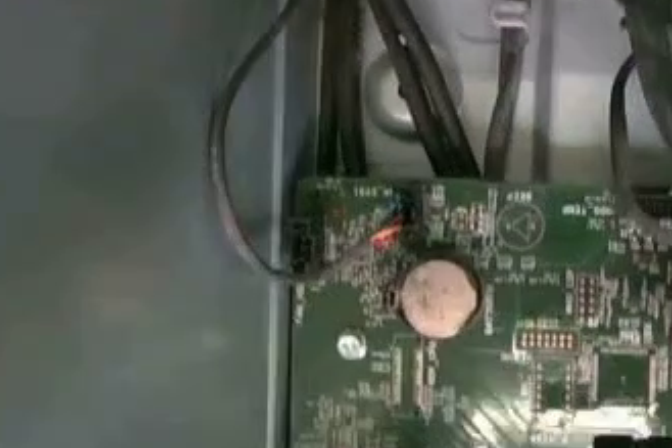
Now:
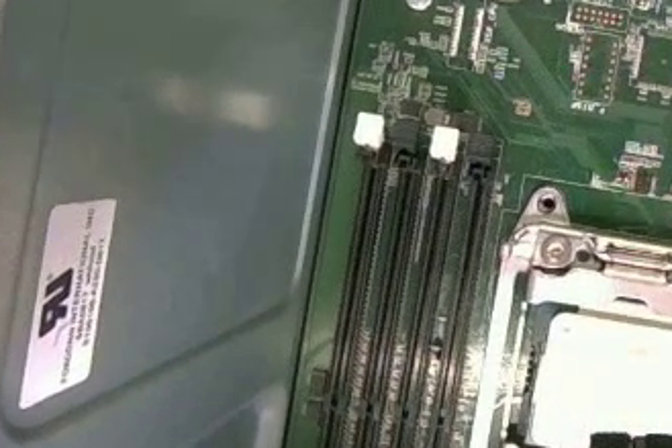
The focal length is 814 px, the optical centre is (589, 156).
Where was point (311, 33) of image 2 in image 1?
[234, 444]
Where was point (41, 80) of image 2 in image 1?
out of view
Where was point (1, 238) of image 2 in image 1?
out of view
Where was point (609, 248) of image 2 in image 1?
out of view
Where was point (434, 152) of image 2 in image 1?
out of view
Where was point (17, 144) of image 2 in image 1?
out of view
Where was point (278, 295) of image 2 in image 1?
out of view
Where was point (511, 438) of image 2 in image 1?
out of view
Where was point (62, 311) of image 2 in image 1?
out of view
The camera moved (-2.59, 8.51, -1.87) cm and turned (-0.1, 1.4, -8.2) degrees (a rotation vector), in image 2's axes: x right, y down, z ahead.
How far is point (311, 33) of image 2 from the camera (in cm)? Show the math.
In image 1: (234, 444)
Lens distortion: small
Without the rotation = (234, 444) rotated by (0.1, -1.4, 8.2) degrees = (172, 390)
Disparity in y = 390 − 33 = 357 px
Pixels from centre = 390 − 156 = 234 px
Depth = (focal length × move down − pixels from centre × move ahead) / disparity = (814 × 8.51 − 234 × (-1.87)) / 357 = (6927.14 − (-437.58)) / 357 = 7364.72 / 357 = 20.6 cm
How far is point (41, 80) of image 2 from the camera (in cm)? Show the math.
In image 1: out of view, so can't triangulate
Estimated depth ≈ 10.7 cm
